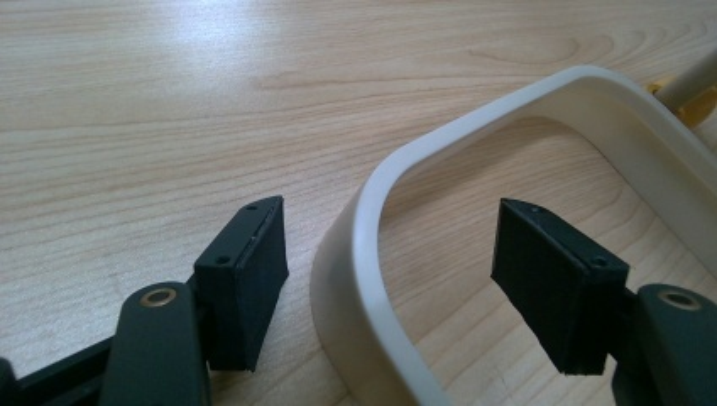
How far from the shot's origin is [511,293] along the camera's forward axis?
88mm

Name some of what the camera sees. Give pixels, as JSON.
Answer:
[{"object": "cream ring", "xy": [372, 246]}]

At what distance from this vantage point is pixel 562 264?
0.069 m

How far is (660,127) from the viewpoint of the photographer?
0.524 feet

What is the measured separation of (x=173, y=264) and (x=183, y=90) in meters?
0.061

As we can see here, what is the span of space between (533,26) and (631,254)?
0.148 metres

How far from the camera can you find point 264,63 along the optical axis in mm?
140

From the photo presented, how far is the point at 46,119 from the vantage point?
10.4 cm

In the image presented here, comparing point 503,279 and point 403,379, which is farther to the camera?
point 503,279

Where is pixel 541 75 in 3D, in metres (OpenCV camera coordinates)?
(0.101, -0.071, 0.202)

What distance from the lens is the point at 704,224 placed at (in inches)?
6.41

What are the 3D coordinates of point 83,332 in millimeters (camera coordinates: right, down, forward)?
(-64, 30, 85)

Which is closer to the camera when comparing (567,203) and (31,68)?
(31,68)

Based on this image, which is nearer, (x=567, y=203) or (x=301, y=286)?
(x=301, y=286)

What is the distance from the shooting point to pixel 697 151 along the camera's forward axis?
15.4 centimetres

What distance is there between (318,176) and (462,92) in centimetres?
8.9

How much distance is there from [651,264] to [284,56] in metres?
0.179

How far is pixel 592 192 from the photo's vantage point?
0.169 m
